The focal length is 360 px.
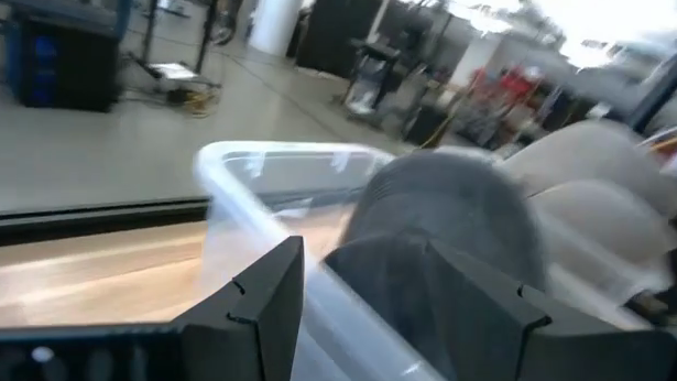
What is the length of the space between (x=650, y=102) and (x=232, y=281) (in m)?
1.259

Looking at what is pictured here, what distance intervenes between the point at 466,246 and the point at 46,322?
33.2 cm

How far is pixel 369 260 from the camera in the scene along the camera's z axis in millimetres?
217

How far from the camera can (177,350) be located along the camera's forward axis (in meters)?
0.035

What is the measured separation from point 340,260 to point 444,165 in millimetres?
105

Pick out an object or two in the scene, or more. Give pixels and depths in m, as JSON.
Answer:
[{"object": "dark hat", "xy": [444, 232], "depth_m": 0.228}]

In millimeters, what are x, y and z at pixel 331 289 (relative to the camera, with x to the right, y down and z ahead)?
(-3, 49, 176)

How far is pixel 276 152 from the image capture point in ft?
0.893

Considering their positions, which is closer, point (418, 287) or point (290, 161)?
point (418, 287)

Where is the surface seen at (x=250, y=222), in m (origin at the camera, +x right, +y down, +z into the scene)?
(-0.051, 0.019, 0.207)

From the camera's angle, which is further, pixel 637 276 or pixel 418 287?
pixel 637 276

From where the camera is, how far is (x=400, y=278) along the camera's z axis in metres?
0.203

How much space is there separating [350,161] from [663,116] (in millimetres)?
1072

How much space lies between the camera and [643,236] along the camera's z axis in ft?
1.099

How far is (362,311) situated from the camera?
17.0 centimetres

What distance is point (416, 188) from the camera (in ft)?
0.853

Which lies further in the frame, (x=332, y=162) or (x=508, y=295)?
(x=332, y=162)

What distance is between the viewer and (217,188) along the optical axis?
0.221 metres
